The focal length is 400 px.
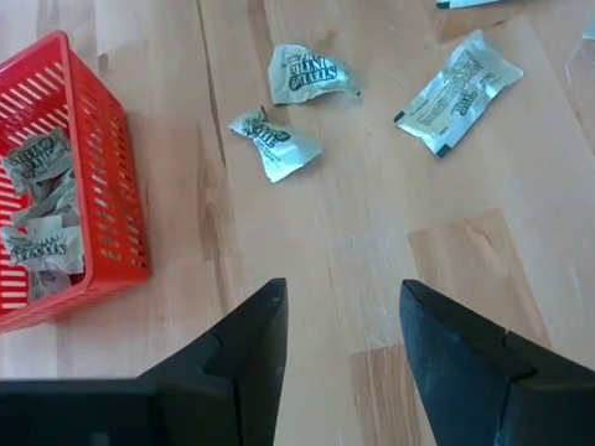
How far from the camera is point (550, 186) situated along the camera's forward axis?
173mm

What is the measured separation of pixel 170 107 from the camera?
260mm

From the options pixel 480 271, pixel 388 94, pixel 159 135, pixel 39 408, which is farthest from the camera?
pixel 159 135

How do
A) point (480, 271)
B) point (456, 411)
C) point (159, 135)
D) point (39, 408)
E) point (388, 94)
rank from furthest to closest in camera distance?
1. point (159, 135)
2. point (388, 94)
3. point (480, 271)
4. point (456, 411)
5. point (39, 408)

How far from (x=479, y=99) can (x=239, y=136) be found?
12.9 centimetres

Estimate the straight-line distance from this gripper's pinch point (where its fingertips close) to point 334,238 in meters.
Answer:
0.094

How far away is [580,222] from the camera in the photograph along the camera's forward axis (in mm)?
166

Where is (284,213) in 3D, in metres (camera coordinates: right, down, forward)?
(-0.007, -0.005, 0.214)

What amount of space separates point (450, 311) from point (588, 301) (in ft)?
0.379

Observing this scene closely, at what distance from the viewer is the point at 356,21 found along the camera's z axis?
22.7 cm

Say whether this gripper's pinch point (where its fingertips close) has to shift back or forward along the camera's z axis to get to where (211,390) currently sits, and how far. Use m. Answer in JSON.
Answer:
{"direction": "back", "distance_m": 0.060}

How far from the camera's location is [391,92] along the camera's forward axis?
210mm

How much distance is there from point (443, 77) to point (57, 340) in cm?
26.6

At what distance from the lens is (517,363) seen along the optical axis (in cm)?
6.1

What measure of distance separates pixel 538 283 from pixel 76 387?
0.586ft

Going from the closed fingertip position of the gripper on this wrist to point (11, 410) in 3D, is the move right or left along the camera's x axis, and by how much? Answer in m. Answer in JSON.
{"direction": "left", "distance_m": 0.038}

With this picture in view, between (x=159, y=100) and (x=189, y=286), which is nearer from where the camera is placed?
(x=189, y=286)

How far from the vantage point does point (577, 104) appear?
177 millimetres

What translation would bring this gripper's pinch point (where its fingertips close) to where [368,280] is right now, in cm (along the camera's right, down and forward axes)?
(2.1, 0.7, 8.2)

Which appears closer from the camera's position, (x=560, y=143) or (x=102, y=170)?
(x=560, y=143)

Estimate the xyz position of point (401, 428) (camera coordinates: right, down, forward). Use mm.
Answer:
(45, 89, 171)

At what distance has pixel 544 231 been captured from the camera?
16.9cm

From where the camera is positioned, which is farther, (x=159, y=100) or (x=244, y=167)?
(x=159, y=100)

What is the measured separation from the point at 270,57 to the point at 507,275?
0.582 feet

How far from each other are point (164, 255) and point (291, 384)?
10.4cm

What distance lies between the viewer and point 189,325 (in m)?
0.218

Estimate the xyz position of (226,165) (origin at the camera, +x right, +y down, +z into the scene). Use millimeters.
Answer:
(-41, -33, 234)
